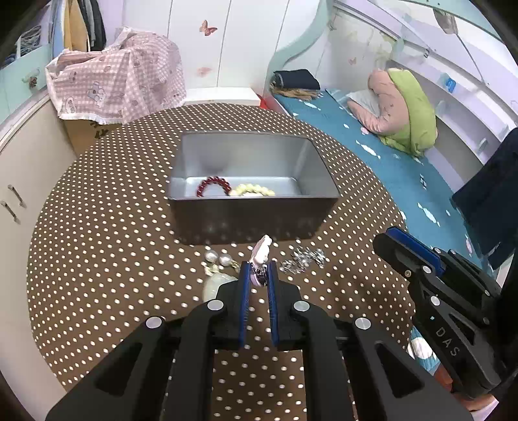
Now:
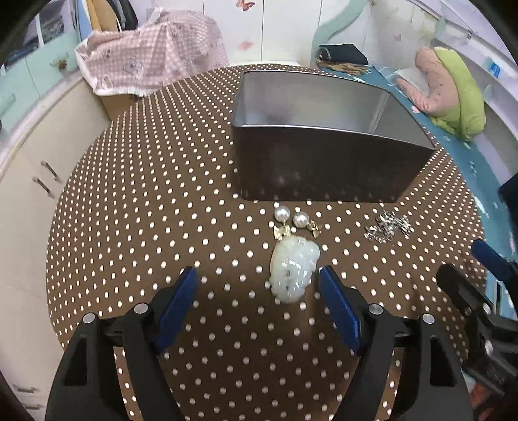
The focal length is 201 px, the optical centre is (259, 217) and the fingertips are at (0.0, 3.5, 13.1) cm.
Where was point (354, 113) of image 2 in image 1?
[281, 160]
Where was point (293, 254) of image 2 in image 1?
[218, 287]
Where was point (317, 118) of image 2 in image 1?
[248, 168]
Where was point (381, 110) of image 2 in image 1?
[303, 158]
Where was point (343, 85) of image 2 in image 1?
[270, 140]
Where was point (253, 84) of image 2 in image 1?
[191, 145]
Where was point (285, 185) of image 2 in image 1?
[215, 232]
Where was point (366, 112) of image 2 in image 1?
[291, 159]
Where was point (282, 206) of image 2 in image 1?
[211, 250]
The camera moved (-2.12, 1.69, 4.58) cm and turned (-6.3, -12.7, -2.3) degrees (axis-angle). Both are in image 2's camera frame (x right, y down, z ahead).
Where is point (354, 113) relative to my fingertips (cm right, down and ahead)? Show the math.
Match in image 1: (281, 160)
Lens distortion: too large to triangulate
Depth by eye ≈ 17.3 cm
Right of the camera ≈ 10.0 cm
Down from the camera ≈ -10.9 cm
Offset = (right, down, depth) - fingertips = (10.0, -10.9, 17.3) - (0.0, 3.5, 13.1) = (10.0, -14.4, 4.2) cm
Between the fingers? no
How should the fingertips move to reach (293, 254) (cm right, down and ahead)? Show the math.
Match in image 1: (218, 287)
Lens distortion: too large to triangulate
Depth by eye ≈ 12.5 cm
Right of the camera = (x - centre x) × depth / focal length = (293 - 259) × 12.5 / 201 = 2.1 cm
Down from the camera = (y - centre y) × depth / focal length = (254 - 217) × 12.5 / 201 = 2.3 cm
Offset = (right, down, depth) - fingertips = (2.1, 2.3, 12.5) - (0.0, 3.5, 13.1) = (2.1, -1.2, -0.6) cm
Between the fingers? maybe
